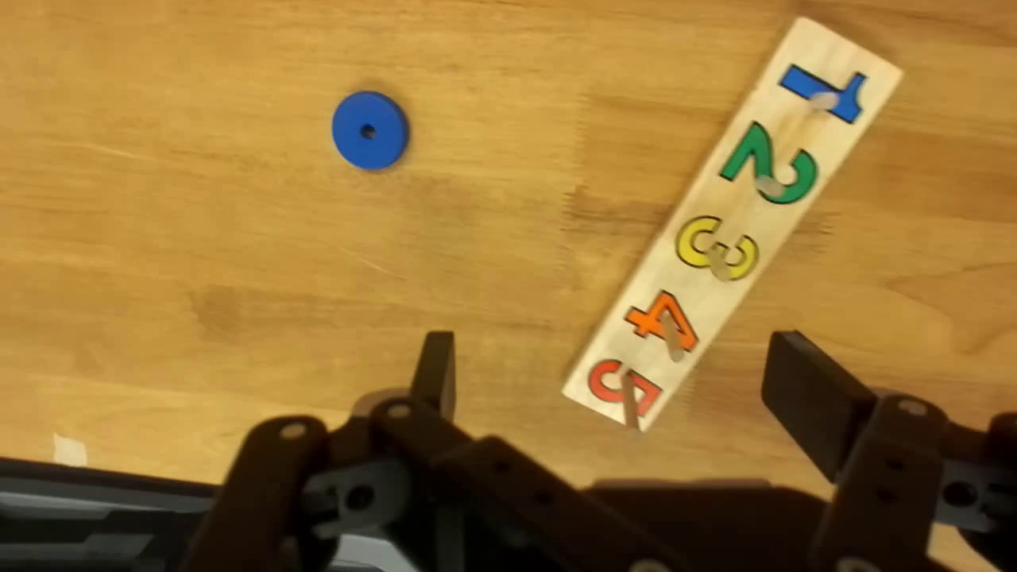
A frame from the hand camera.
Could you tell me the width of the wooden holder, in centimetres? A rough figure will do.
6

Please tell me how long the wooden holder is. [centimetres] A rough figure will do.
22

